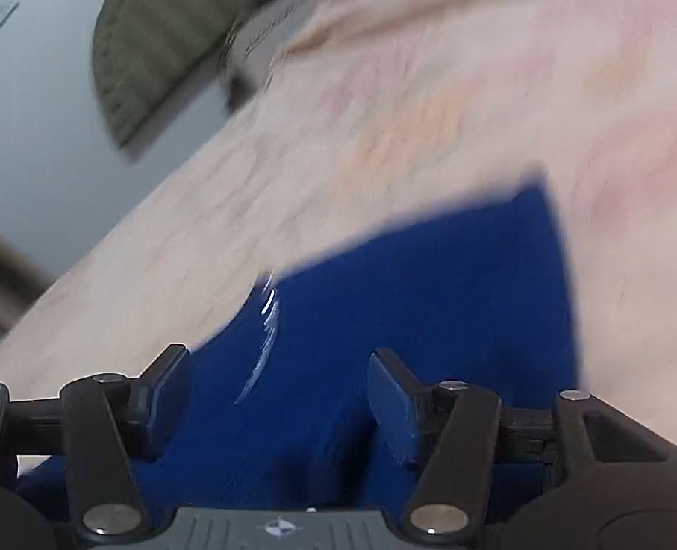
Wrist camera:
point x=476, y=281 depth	0.226 m
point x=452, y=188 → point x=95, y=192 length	1.395 m
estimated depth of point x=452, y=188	0.280 m
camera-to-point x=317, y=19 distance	0.581 m
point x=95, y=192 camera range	1.449 m
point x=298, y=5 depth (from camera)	1.011 m
